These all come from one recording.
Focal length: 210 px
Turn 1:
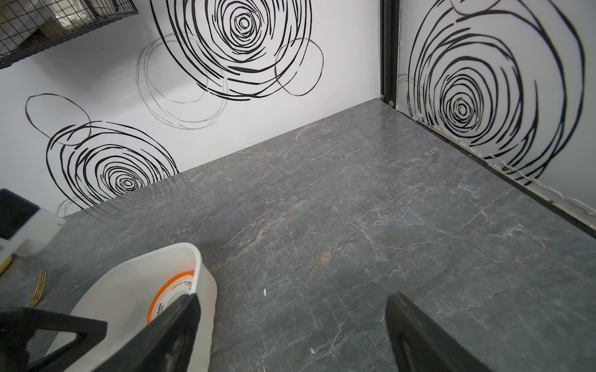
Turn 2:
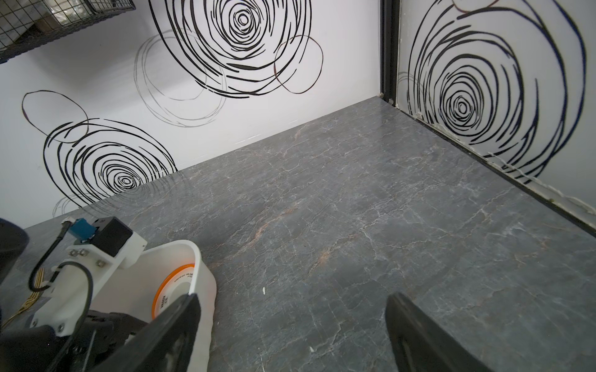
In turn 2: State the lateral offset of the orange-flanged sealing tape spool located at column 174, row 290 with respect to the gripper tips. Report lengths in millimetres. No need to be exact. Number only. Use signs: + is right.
-152

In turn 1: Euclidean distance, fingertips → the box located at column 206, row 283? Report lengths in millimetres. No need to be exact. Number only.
187

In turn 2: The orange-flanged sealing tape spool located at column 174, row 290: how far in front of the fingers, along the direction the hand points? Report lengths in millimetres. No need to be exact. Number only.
119

